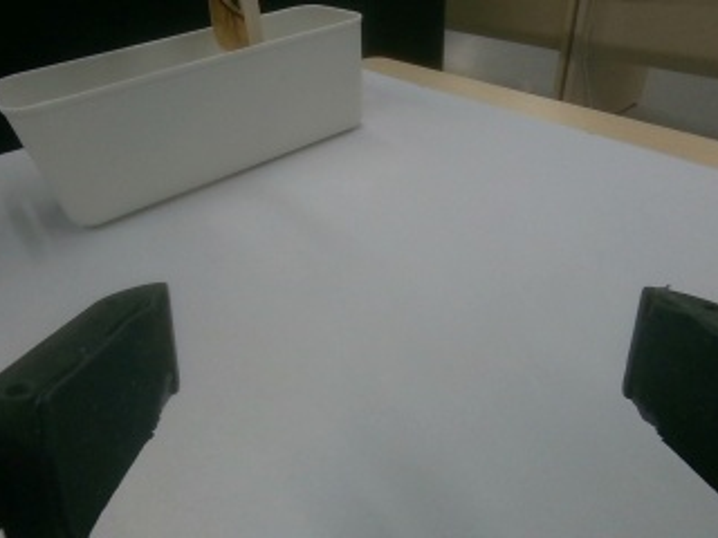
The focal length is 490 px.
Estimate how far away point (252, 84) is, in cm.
36.8
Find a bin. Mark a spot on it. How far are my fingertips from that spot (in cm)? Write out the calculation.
Where the fingertips would meet: at (392, 297), depth ≈ 11.2 cm
Bin: at (182, 106), depth ≈ 34.7 cm
Forward = object depth − fingertip depth = 34.7 − 11.2 = 23.5 cm
Right of the fingertips ≈ -13.1 cm
Down from the fingertips ≈ -12.3 cm
Total distance = √(forward² + right² + down²) = √(23.5² + (-13.1)² + (-12.3)²) = 29.6 cm
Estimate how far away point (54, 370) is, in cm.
6.2
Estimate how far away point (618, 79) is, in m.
1.819
